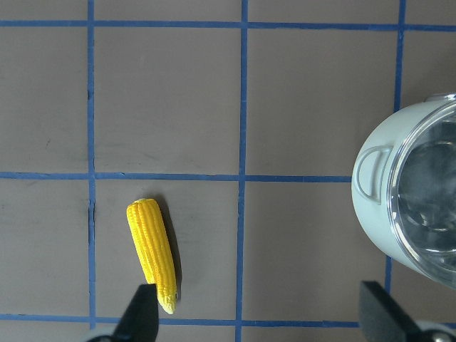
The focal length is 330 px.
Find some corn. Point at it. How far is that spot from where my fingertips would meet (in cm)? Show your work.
Where the fingertips would meet: at (255, 290), depth ≈ 16.0 cm
Corn: at (144, 217), depth ≈ 48.7 cm
Forward = object depth - fingertip depth = 48.7 - 16.0 = 32.7 cm
Right of the fingertips ≈ -13.9 cm
Down from the fingertips ≈ 1.2 cm
Distance = sqrt(forward^2 + right^2 + down^2) = sqrt(32.7^2 + (-13.9)^2 + 1.2^2) = 35.6 cm
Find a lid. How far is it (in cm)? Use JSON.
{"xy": [422, 181], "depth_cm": 48.7}
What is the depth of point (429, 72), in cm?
51.4
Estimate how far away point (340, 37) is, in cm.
51.3
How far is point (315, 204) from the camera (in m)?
0.528
